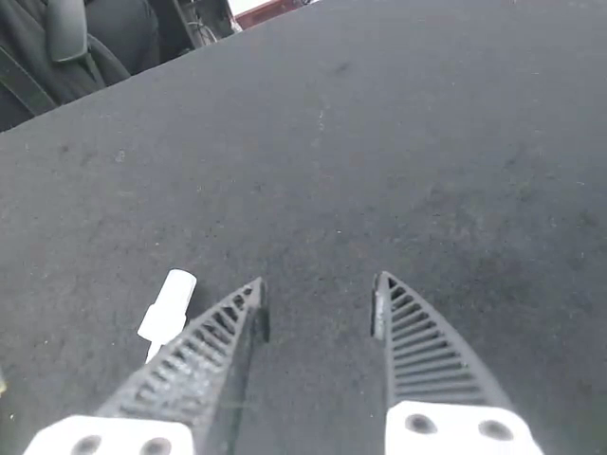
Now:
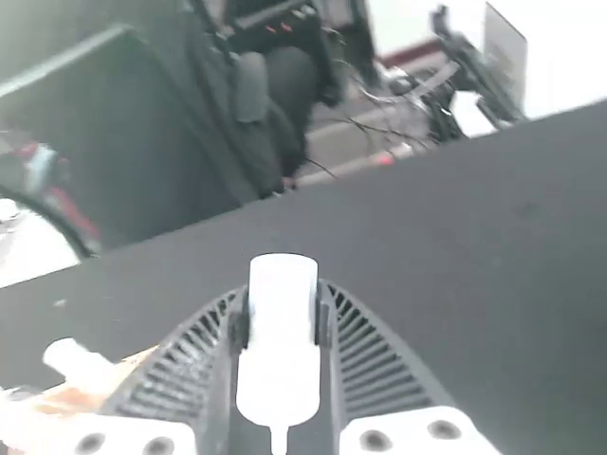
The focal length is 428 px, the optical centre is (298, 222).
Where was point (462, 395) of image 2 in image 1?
[288, 270]
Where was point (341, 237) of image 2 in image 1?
[152, 133]
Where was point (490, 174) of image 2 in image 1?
[313, 45]
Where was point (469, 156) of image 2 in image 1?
[291, 31]
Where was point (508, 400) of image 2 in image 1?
[338, 264]
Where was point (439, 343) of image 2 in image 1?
[263, 222]
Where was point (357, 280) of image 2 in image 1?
[169, 175]
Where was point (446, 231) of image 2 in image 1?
[269, 108]
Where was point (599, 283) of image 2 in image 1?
[425, 129]
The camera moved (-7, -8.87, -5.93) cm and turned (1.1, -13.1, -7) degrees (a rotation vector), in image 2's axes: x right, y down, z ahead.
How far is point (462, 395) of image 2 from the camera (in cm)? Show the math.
Same point in image 1: (288, 270)
Lens distortion: small
With the camera's turn undone = (288, 270) rotated by (-1.1, 13.1, 7) degrees = (380, 284)
Shift in y = 284 - 395 = -111 px
Pixels from centre = 284 - 222 = 62 px
Depth = (focal length * move down - pixels from centre * move ahead) / shift = (428 * (-8.87) - 62 * (-5.93)) / (-111) = (-3796.36 - (-367.66)) / (-111) = -3428.7 / (-111) = 30.9 cm
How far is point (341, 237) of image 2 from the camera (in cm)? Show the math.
Same point in image 1: (152, 133)
Lens distortion: small
With the camera's turn undone = (152, 133) rotated by (-1.1, 13.1, 7) degrees = (266, 135)
Shift in y = 135 - 237 = -102 px
Pixels from centre = 135 - 222 = -87 px
Depth = (focal length * move down - pixels from centre * move ahead) / shift = (428 * (-8.87) - (-87) * (-5.93)) / (-102) = (-3796.36 - 515.91) / (-102) = -4312.27 / (-102) = 42.3 cm
